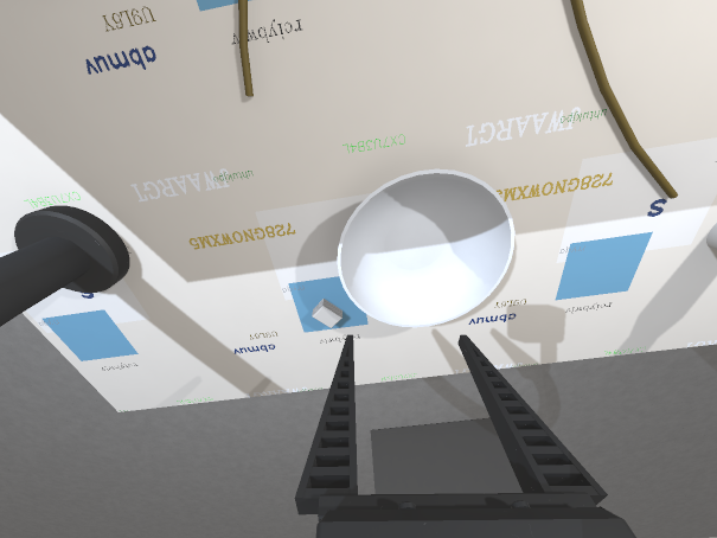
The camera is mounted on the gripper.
Of the surface at x=571, y=446 and the block at x=327, y=313, which lies nearer to the camera? -> the block at x=327, y=313
Relative to the camera, is the surface at x=527, y=340 farther off than the bowl at x=426, y=248? Reply YES or NO. -> YES
Relative to the camera, is the surface at x=318, y=274 farther off than the surface at x=499, y=79? Reply YES or NO. -> YES
Estimate depth: the surface at x=44, y=110. Report lengths in mm. -> ~214 millimeters
I'm wondering how far the bowl at x=426, y=248 is from the block at x=327, y=313. Report lengths in mm. -> ~129 millimeters
